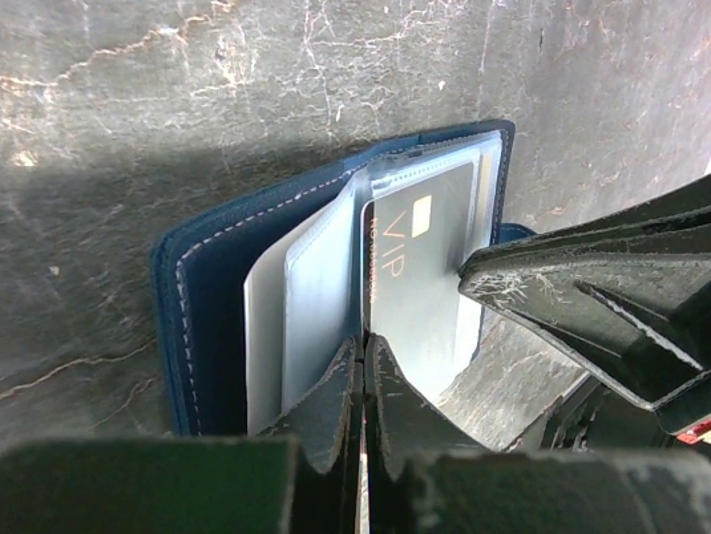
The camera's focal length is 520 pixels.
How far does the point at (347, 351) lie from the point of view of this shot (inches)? 5.1 in.
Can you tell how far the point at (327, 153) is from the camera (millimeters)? 132 mm.
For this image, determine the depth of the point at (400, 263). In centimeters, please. 14.7 cm.
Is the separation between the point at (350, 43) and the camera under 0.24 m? Yes.
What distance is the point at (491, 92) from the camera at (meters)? 0.181 m.
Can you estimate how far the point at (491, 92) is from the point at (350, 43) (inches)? 2.9 in.
